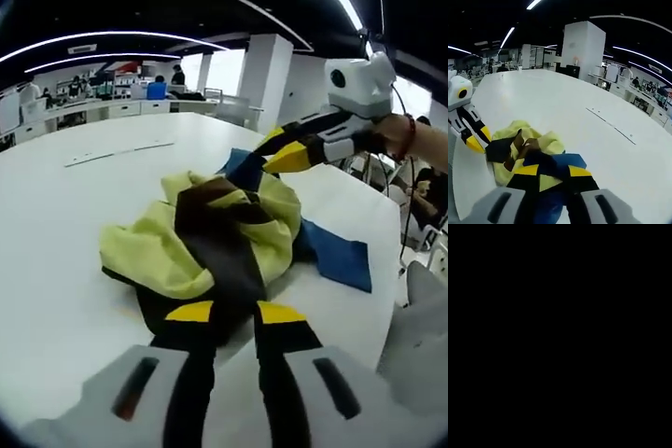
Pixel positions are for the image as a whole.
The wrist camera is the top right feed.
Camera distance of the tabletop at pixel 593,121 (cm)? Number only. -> 38.3
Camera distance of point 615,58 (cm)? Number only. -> 442.4
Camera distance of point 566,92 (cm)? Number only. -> 64.6
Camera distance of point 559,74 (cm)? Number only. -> 129.4
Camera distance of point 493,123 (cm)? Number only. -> 28.0
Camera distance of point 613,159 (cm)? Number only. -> 22.4
